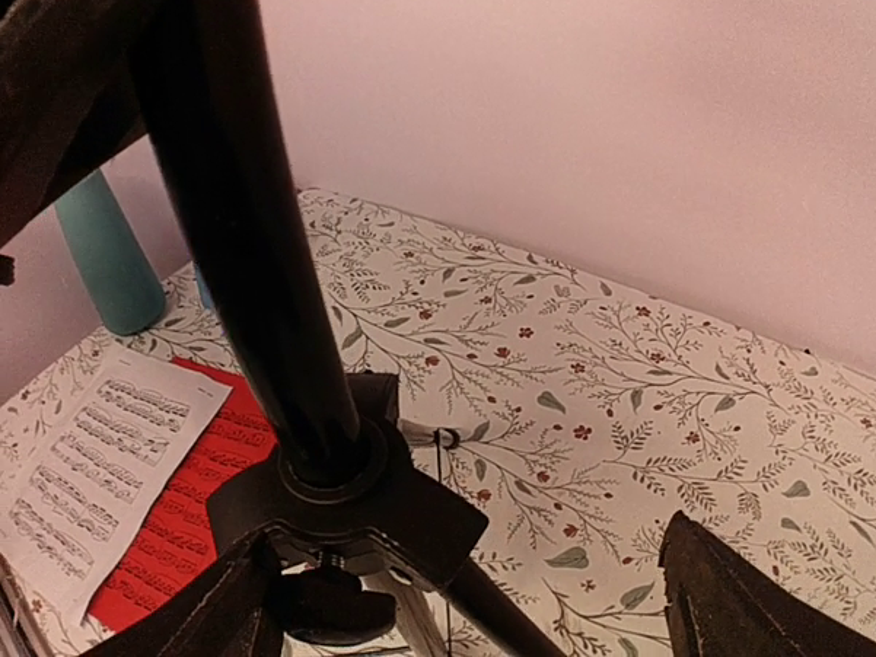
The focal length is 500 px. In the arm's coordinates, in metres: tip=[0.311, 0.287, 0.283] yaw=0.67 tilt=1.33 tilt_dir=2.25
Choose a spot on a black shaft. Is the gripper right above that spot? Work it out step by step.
Black shaft: at (198, 67)
Spot straight below the gripper: (478, 601)
Offset right in the image ~ -0.031 m
Offset up in the image ~ 0.018 m
Image right, in the arm's axes = (cos(yaw), sin(yaw)) = (cos(0.67), sin(0.67)) = (0.784, 0.621)
Image up, in the arm's axes = (-sin(yaw), cos(yaw)) = (-0.621, 0.784)
Move = offset right * image right + offset up * image up = -0.031 * (0.784, 0.621) + 0.018 * (-0.621, 0.784) = (-0.035, -0.005) m
Goal = tip + move = (0.311, 0.287) + (-0.035, -0.005) = (0.276, 0.282) m
Distance to move = sqrt((-0.035)**2 + (-0.005)**2) = 0.035 m
Lined up (within 0.02 m)? 0.035 >= 0.02, so no
